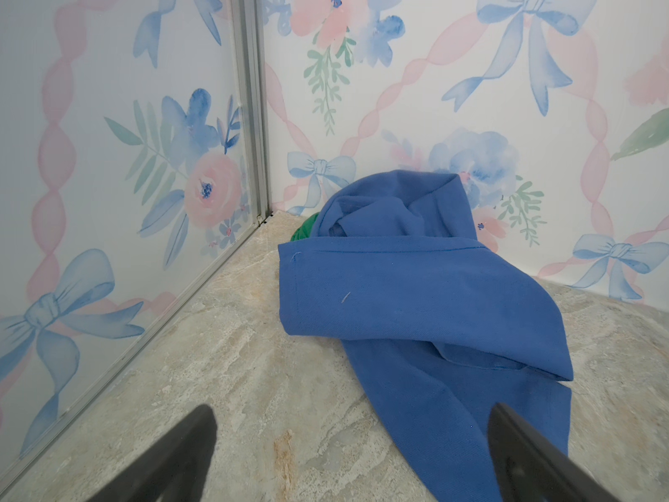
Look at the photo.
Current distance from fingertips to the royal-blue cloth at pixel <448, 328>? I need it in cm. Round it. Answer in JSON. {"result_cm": 24}
